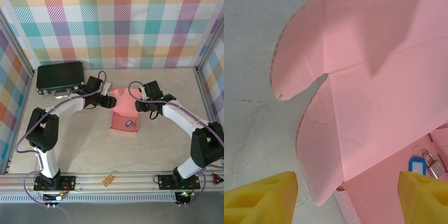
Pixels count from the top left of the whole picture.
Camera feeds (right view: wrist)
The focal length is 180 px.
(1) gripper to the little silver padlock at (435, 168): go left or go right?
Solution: right
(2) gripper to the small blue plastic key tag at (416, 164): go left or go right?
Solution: right
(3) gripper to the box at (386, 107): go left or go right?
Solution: right
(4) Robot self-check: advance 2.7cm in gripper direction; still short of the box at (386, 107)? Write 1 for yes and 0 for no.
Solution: 1
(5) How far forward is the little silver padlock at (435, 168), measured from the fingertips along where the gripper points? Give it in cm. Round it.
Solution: 11
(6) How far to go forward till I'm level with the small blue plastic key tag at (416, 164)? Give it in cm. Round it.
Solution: 11
